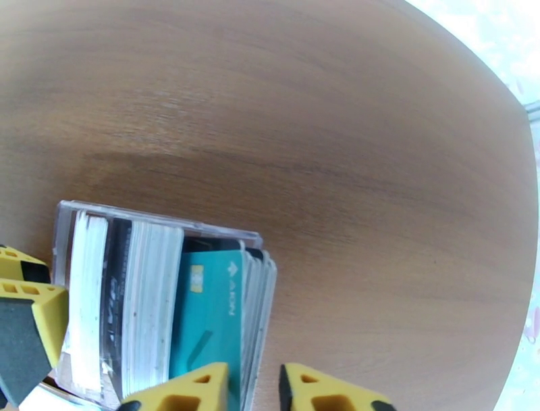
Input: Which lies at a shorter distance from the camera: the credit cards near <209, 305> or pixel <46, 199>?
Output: the credit cards near <209, 305>
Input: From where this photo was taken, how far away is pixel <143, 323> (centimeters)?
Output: roughly 10.2 centimeters
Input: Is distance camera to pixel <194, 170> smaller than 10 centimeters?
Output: no
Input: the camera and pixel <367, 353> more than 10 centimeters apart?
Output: yes
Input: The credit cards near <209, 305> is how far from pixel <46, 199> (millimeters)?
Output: roughly 143 millimeters
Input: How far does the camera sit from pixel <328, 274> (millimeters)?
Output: roughly 192 millimeters
